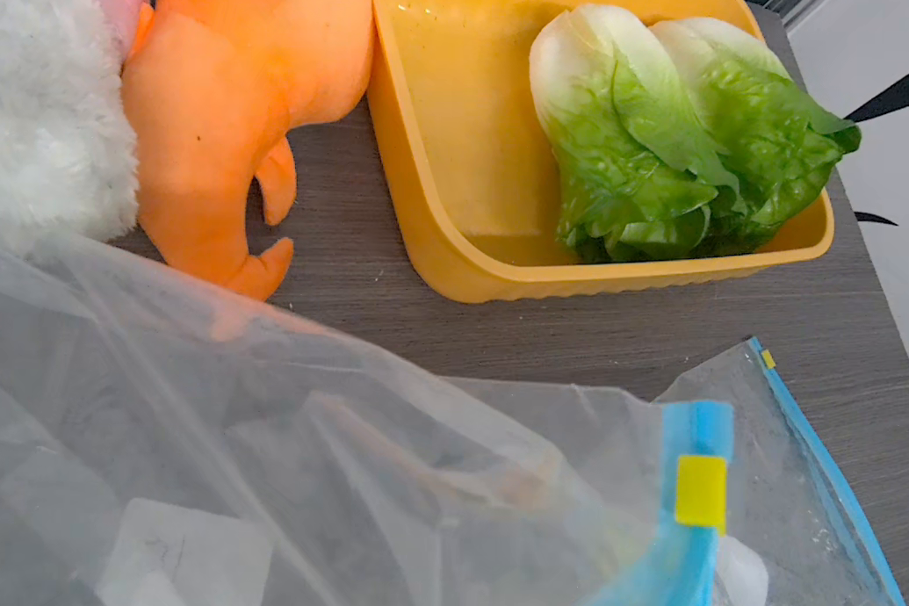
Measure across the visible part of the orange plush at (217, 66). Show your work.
Actual size ~ 10.2 cm
Edge pixels: (142, 34), (337, 118)
Size in the image = sqrt((337 - 142)**2 + (118 - 34)**2) = 212 px
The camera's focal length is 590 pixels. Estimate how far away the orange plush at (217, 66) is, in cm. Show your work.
Depth = focal length * actual size / size in the image = 590 * 10.2 / 212 = 28.4 cm
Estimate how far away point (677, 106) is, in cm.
37.4
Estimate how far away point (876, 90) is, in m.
0.635
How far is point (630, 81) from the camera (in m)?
0.369
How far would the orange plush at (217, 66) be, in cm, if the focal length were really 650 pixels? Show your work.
Depth = focal length * actual size / size in the image = 650 * 10.2 / 212 = 31.3 cm
